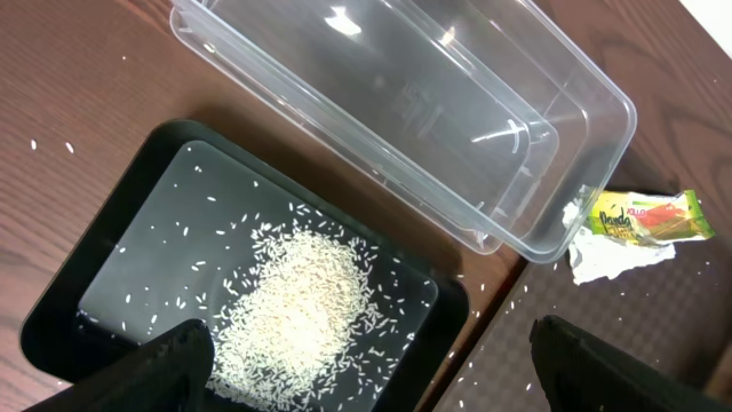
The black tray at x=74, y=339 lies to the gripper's left.
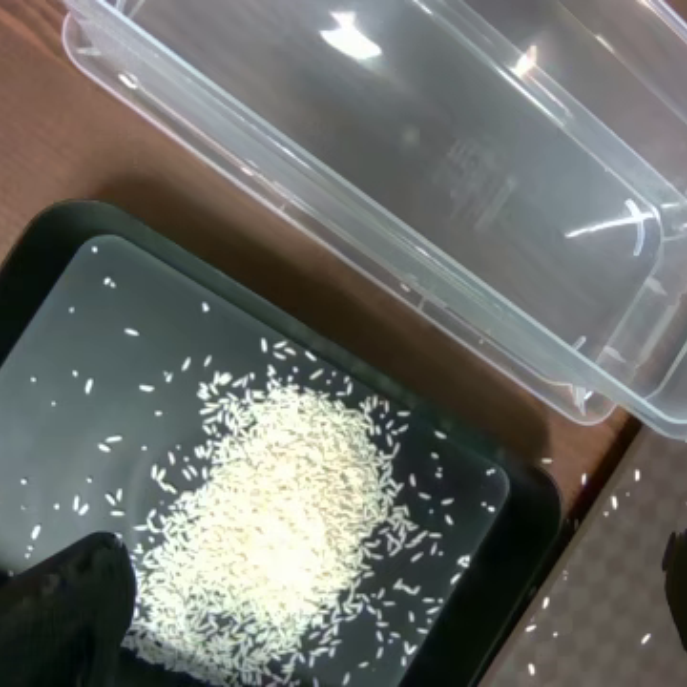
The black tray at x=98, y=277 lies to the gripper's left.
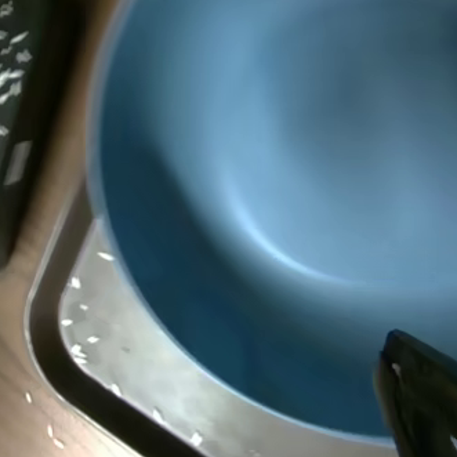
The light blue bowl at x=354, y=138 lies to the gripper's right.
